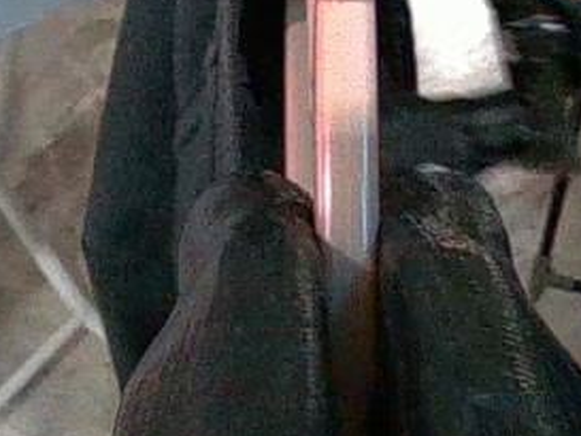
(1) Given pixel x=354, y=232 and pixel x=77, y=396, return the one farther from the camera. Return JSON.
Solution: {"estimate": "pixel x=77, y=396"}
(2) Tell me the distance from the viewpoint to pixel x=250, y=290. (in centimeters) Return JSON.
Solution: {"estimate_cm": 7.1}
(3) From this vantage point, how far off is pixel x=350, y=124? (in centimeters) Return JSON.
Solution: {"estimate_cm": 7.9}
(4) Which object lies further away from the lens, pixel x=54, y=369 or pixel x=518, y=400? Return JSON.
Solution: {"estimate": "pixel x=54, y=369"}
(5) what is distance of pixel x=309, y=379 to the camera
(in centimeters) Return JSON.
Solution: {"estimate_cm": 6.4}
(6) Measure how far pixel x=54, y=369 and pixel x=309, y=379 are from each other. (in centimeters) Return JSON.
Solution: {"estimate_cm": 111.6}
